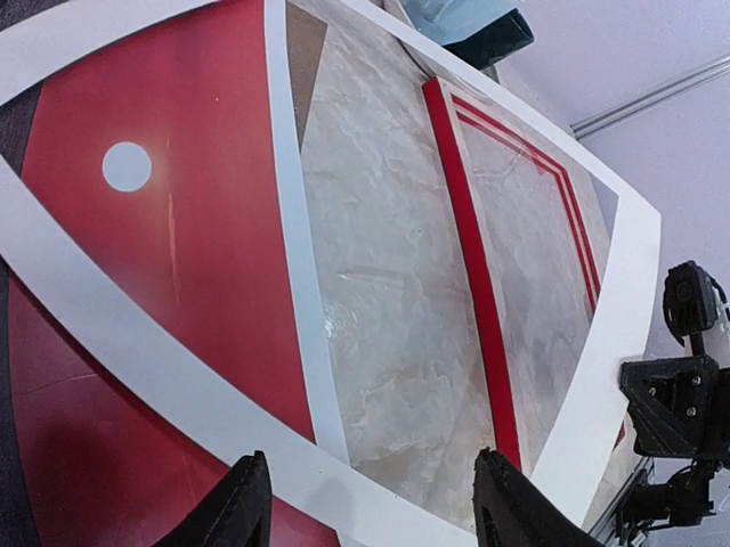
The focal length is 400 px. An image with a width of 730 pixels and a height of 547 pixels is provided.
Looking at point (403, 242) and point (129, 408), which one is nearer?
point (129, 408)

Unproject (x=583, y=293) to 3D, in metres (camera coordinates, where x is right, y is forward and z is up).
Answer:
(0.302, 0.505, -0.027)

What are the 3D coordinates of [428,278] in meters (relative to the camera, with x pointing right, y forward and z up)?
(0.044, 0.282, -0.003)

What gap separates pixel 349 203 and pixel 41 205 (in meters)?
0.176

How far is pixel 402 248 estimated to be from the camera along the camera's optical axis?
272mm

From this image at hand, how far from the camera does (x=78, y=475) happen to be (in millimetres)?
111

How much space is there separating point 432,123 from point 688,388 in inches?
11.78

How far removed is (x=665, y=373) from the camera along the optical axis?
19.1 cm

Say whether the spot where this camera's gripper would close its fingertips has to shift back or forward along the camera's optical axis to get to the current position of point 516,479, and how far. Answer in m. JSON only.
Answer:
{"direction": "back", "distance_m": 0.020}

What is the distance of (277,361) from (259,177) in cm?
9.6

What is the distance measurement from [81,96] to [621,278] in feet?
1.049

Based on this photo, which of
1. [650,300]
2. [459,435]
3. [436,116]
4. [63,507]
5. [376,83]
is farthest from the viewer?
[436,116]

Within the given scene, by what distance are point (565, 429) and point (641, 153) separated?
0.831 metres

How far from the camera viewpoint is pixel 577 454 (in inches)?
6.96

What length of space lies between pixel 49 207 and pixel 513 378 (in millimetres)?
315

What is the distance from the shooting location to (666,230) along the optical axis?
2.227 ft

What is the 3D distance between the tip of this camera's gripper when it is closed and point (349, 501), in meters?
0.105

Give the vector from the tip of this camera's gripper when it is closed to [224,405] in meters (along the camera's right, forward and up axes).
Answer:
(-0.062, 0.066, -0.006)

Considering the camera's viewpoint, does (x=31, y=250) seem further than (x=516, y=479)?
Yes

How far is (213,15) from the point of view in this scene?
0.697 ft

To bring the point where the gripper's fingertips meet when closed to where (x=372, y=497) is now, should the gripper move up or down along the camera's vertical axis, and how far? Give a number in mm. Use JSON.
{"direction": "down", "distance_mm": 64}

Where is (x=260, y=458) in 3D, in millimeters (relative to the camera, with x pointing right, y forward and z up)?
(-26, 90, -45)

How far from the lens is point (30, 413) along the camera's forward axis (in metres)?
0.107

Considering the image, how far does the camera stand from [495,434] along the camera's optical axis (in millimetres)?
287

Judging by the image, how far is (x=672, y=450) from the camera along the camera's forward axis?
7.43 inches

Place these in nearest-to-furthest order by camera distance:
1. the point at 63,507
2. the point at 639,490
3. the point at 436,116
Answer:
1. the point at 63,507
2. the point at 436,116
3. the point at 639,490
